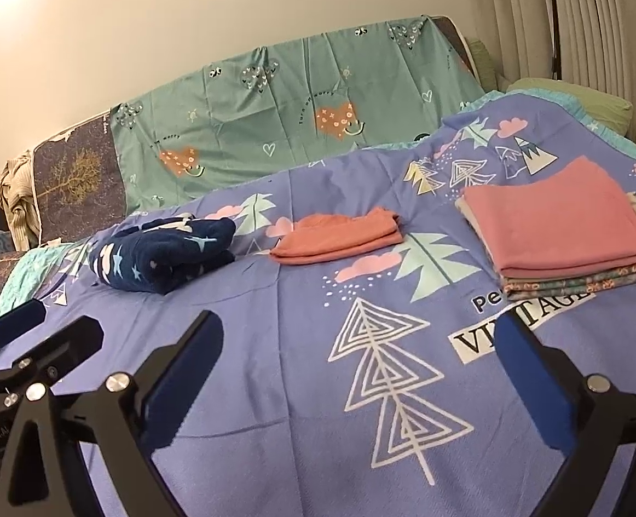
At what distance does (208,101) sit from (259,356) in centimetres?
105.7

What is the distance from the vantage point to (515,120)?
2.127ft

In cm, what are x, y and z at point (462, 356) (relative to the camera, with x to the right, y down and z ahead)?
(13.1, 9.5, 28.4)

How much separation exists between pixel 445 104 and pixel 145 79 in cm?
121.6

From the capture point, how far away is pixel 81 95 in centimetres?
111.8

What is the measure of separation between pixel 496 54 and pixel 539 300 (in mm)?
1423

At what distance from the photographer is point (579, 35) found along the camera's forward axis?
657mm

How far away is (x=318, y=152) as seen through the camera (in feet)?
3.682

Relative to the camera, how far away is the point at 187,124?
43.91 inches

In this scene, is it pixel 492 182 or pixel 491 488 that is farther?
pixel 492 182

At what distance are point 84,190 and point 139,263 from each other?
100.2cm

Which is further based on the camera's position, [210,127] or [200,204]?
[210,127]

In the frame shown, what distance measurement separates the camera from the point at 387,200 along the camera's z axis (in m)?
0.740

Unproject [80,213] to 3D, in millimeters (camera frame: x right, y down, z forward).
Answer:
(-1006, -149, 1152)

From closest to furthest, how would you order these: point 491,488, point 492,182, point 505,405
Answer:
1. point 491,488
2. point 505,405
3. point 492,182

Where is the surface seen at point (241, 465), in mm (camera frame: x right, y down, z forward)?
(-73, 188, 257)

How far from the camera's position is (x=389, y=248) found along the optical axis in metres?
0.462

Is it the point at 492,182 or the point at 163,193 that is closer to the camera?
the point at 492,182

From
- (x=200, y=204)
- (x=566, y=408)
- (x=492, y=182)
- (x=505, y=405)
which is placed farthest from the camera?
(x=200, y=204)

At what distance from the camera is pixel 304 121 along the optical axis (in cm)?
111.6

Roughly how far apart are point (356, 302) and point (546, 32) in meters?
1.276

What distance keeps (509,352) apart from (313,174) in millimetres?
800

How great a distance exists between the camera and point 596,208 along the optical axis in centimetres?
28.3
